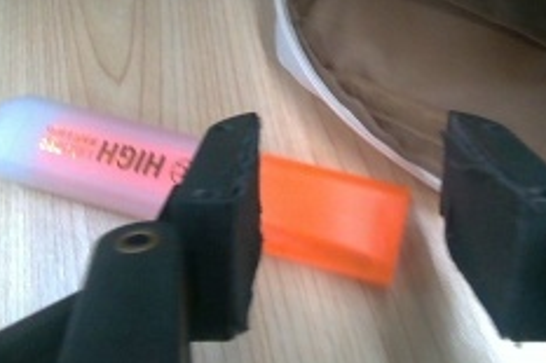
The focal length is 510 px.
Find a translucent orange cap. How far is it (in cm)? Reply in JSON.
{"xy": [336, 211], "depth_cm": 12.1}
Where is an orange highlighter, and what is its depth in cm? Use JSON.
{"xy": [87, 155], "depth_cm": 13.5}
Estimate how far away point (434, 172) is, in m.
0.13
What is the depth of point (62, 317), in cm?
6.3
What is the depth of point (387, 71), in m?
0.14
